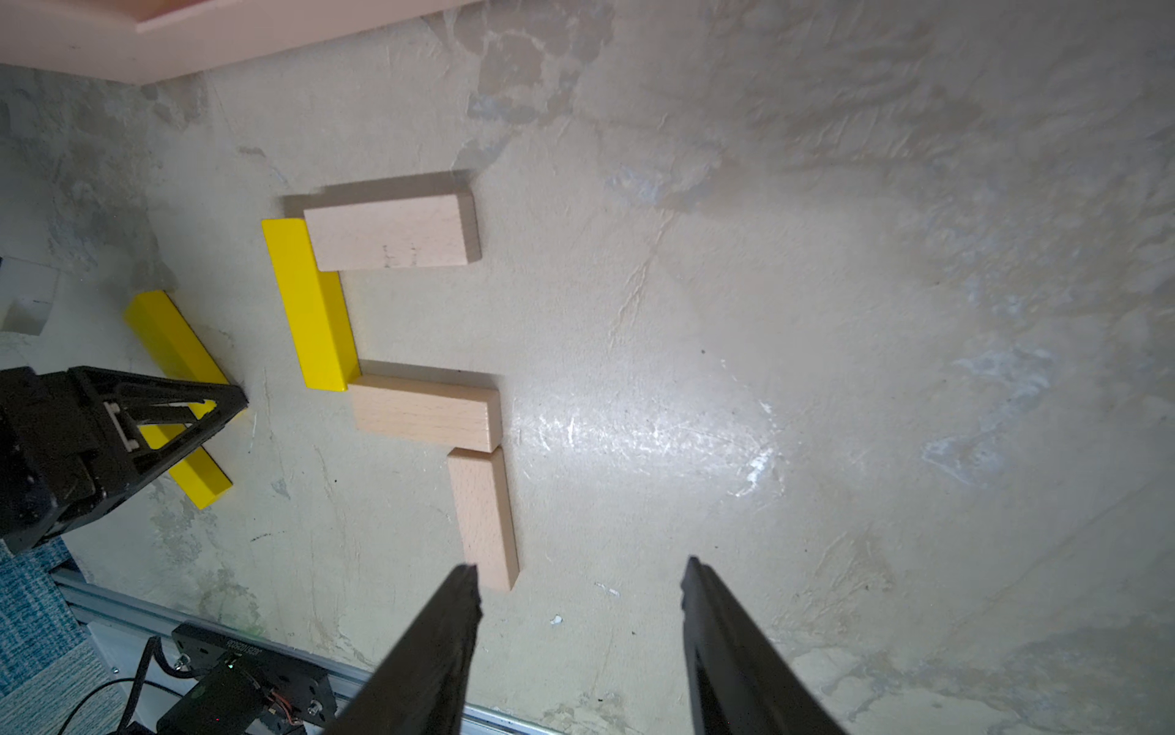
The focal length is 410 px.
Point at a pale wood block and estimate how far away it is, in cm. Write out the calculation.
Pixel: (410, 409)
Opposite edges: (421, 441), (428, 382)
Size in pixels = sqrt((428 - 421)**2 + (441 - 382)**2) = 59 px
Real size ~ 3.2 cm
Distance = focal length * real size / size in pixels = 410 * 3.2 / 59 = 22.2 cm
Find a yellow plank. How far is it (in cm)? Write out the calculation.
Pixel: (312, 292)
Opposite edges: (286, 310), (342, 295)
Size in pixels = sqrt((342 - 286)**2 + (310 - 295)**2) = 58 px
Real size ~ 3.4 cm
Distance = focal length * real size / size in pixels = 410 * 3.4 / 58 = 24.0 cm
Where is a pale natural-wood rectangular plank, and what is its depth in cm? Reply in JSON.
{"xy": [398, 233], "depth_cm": 19.8}
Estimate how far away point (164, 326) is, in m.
0.272
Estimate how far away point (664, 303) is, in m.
0.187
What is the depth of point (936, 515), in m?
0.184
